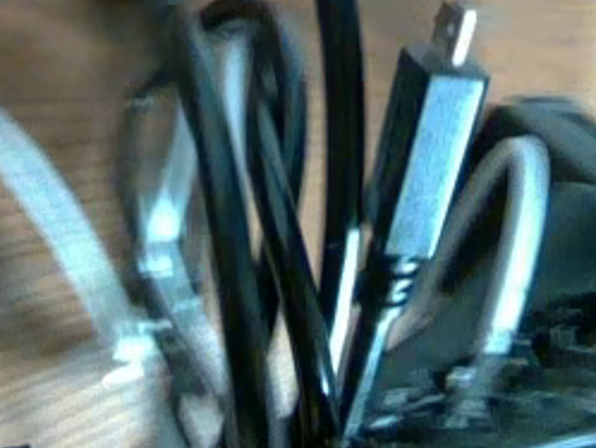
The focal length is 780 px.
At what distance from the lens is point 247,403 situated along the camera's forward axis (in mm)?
107

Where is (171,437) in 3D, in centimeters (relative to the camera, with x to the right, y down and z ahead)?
(-4.2, 6.9, 25.0)

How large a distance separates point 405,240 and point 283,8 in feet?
0.619

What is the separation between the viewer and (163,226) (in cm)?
20.6

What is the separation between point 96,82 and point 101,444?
101 millimetres

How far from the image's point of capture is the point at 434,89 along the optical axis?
10.5 centimetres

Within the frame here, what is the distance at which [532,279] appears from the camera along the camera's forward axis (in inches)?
5.17

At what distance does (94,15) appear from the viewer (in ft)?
0.617

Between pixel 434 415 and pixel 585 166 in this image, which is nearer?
pixel 434 415

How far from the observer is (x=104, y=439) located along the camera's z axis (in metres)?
0.216

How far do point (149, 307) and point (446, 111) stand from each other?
13.8 centimetres

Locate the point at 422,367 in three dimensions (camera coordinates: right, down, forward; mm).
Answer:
(18, 21, 120)

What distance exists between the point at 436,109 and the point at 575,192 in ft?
0.163

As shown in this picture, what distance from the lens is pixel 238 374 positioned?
0.108 meters

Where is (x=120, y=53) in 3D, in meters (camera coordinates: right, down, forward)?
(-0.047, -0.045, 0.200)

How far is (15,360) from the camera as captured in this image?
0.178m

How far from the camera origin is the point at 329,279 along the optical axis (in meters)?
0.114

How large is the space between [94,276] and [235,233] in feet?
0.338

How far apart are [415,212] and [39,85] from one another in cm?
10.3
